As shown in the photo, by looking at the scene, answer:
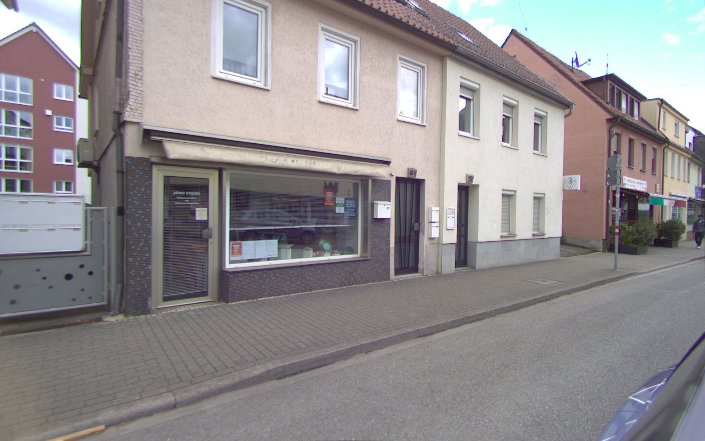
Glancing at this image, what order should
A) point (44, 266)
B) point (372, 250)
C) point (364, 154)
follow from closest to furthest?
1. point (44, 266)
2. point (364, 154)
3. point (372, 250)

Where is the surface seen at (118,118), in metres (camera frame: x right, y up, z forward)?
(-3.03, 1.23, 4.81)

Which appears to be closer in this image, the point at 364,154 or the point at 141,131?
the point at 141,131

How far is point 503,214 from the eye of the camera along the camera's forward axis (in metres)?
10.6

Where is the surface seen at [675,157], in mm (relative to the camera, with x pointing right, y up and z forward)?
(20204, 3473, 22442)

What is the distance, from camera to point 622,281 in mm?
8966

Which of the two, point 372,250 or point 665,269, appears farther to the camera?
point 665,269

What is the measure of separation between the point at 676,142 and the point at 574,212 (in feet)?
36.6

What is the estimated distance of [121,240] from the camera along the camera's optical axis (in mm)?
4942

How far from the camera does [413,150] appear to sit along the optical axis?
8.21m

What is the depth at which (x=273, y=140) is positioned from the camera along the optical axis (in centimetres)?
604

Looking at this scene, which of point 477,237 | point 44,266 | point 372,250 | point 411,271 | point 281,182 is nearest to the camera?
point 44,266

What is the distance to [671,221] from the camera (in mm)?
19003

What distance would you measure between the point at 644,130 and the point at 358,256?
18.7m

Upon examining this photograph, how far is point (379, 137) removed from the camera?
24.8 ft

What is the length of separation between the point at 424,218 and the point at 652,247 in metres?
15.6

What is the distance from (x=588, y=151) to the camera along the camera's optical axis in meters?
15.9

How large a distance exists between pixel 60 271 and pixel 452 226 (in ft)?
24.9

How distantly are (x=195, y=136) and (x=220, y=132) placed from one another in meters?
0.45

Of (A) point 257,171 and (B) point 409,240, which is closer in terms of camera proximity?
(A) point 257,171

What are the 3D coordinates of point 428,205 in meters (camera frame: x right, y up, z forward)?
(1.90, 0.23, 8.55)

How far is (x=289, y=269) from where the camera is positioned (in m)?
6.34

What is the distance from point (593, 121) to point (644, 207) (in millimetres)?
8728
